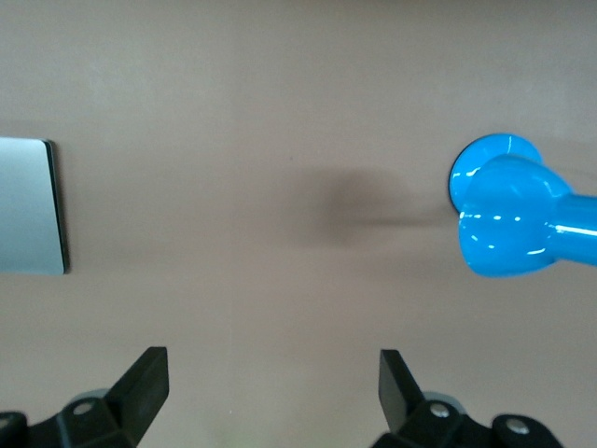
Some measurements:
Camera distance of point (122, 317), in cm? 60.1 cm
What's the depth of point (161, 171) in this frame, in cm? 54.0 cm
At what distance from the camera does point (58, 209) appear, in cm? 55.1 cm
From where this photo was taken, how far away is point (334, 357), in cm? 62.5 cm
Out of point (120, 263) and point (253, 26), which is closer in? point (253, 26)
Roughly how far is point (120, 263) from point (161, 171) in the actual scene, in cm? 16.8 cm
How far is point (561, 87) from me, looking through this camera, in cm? 51.6 cm
